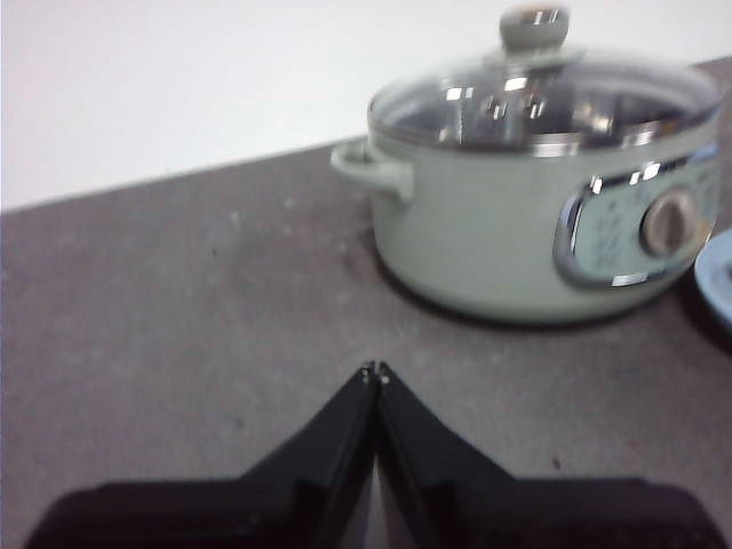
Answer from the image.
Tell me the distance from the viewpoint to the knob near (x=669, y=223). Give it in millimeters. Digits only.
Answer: 295
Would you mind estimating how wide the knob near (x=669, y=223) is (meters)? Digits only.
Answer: 0.037
